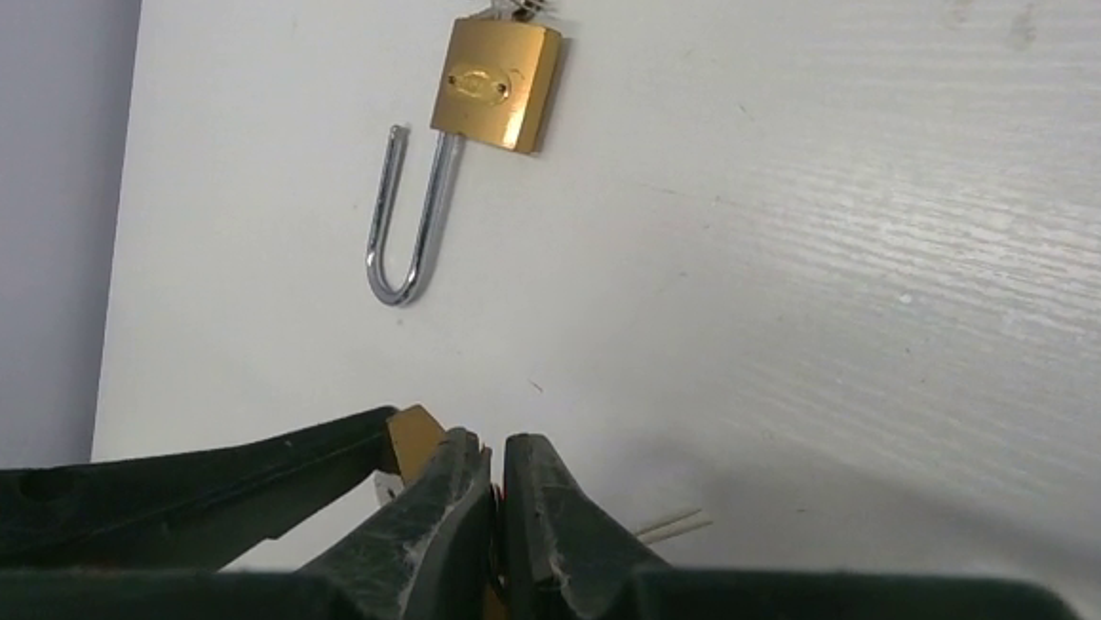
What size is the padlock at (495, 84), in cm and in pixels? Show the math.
Real size ≈ 4.5 cm
Edges: (482, 141), (511, 21)
Size in pixels = √((511 - 482)² + (141 - 21)²) = 123 px
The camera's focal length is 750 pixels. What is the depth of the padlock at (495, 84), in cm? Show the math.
Distance from the camera = focal length · real size / size in pixels = 750 · 4.5 / 123 = 27.4 cm
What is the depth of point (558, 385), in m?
0.28
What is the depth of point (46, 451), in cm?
68.1
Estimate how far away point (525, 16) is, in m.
0.29
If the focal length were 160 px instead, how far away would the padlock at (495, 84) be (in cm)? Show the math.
Distance from the camera = focal length · real size / size in pixels = 160 · 4.5 / 123 = 5.9 cm
